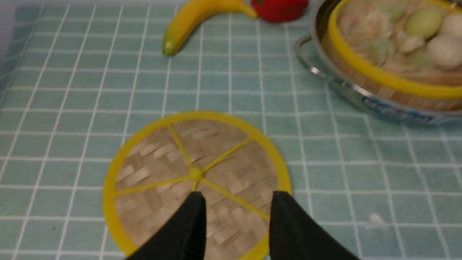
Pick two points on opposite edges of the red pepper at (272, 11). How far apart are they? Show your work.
Real size ~ 8.1 cm
Endpoints: (256, 11), (304, 11)
Size in pixels = 304 - 256 = 48 px
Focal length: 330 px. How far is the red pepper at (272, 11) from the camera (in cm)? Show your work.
Depth = focal length * real size / size in pixels = 330 * 8.1 / 48 = 55.7 cm
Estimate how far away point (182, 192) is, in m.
0.36
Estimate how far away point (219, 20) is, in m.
0.56
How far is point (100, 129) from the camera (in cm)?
44.2
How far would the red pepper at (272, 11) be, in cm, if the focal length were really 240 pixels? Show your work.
Depth = focal length * real size / size in pixels = 240 * 8.1 / 48 = 40.5 cm
